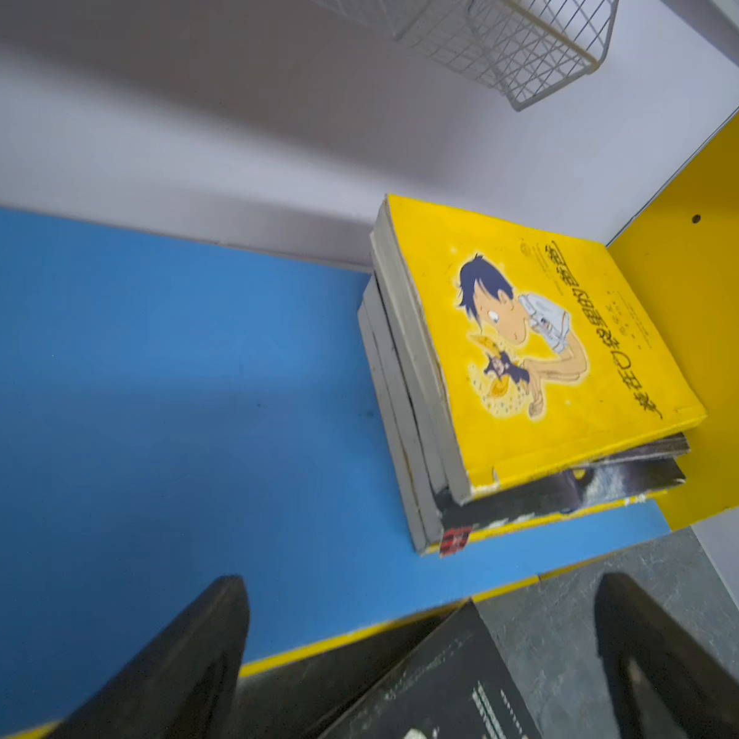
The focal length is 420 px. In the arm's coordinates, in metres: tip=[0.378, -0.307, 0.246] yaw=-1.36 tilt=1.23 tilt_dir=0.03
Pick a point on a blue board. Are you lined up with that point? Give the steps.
Blue board: pixel (100, 424)
Spot straight below the gripper: (298, 667)
Error right in the image ≈ -0.095 m
Error up in the image ≈ 0.071 m
Image right, in the arm's axes = (cos(yaw), sin(yaw)) = (cos(-1.36), sin(-1.36)) = (0.209, -0.978)
Image up, in the arm's axes = (-sin(yaw), cos(yaw)) = (0.978, 0.209)
Move = error right × image right + error up × image up = -0.095 × (0.209, -0.978) + 0.071 × (0.978, 0.209) = (0.050, 0.108) m
Goal = tip + move = (0.378, -0.307) + (0.050, 0.108) = (0.428, -0.199) m
Distance to move = √(0.050² + 0.108²) = 0.119 m
Lined up (within 0.02 m)? 0.119 ≥ 0.02, so no
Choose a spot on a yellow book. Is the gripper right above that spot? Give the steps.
Yellow book: pixel (548, 378)
Spot straight below the gripper: (298, 667)
Error right in the image ≈ 0.097 m
Error up in the image ≈ 0.118 m
Image right, in the arm's axes = (cos(yaw), sin(yaw)) = (cos(-1.36), sin(-1.36)) = (0.209, -0.978)
Image up, in the arm's axes = (-sin(yaw), cos(yaw)) = (0.978, 0.209)
Move = error right × image right + error up × image up = 0.097 × (0.209, -0.978) + 0.118 × (0.978, 0.209) = (0.136, -0.070) m
Goal = tip + move = (0.378, -0.307) + (0.136, -0.070) = (0.514, -0.377) m
Distance to move = √(0.136² + (-0.070)²) = 0.153 m
Lined up (within 0.02 m)? 0.153 ≥ 0.02, so no
